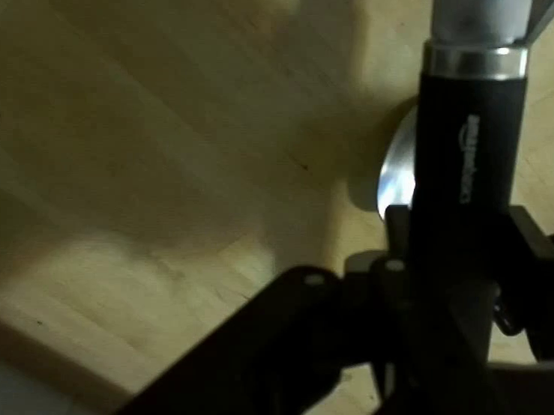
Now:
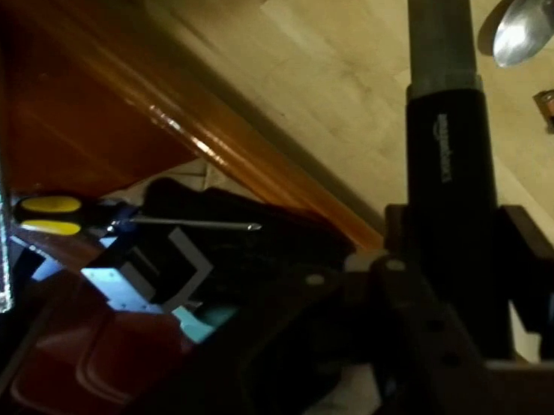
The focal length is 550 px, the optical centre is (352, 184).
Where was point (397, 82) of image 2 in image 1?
[225, 260]
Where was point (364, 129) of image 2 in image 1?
[185, 335]
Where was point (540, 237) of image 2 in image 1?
on the gripper
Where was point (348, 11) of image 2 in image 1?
[116, 150]
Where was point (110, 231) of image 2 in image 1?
out of view
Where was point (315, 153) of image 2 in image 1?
[111, 376]
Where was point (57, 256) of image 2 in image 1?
out of view
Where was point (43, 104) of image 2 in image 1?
out of view
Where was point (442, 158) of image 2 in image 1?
moved
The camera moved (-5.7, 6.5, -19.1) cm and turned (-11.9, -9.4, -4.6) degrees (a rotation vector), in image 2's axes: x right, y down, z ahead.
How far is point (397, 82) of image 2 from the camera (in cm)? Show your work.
Same point in image 1: (225, 260)
Lens distortion: small
Corrected for the turn = (225, 260) rotated by (11.9, 9.4, 4.6) degrees = (317, 138)
Parallax in x = 317 - 397 = -80 px
Pixels from centre = 317 - 352 = -35 px
Depth = (focal length * move right - pixels from centre * move ahead) / parallax = (550 * (-5.7) - (-35) * (-19.1)) / (-80) = (-3135 - 668.5) / (-80) = -3803.5 / (-80) = 47.5 cm
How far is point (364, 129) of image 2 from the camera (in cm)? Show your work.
Same point in image 1: (185, 335)
Lens distortion: small
Corrected for the turn = (185, 335) rotated by (11.9, 9.4, 4.6) degrees = (277, 205)
Parallax in x = 277 - 364 = -87 px
Pixels from centre = 277 - 352 = -75 px
Depth = (focal length * move right - pixels from centre * move ahead) / parallax = (550 * (-5.7) - (-75) * (-19.1)) / (-87) = (-3135 - 1432.5) / (-87) = -4567.5 / (-87) = 52.5 cm
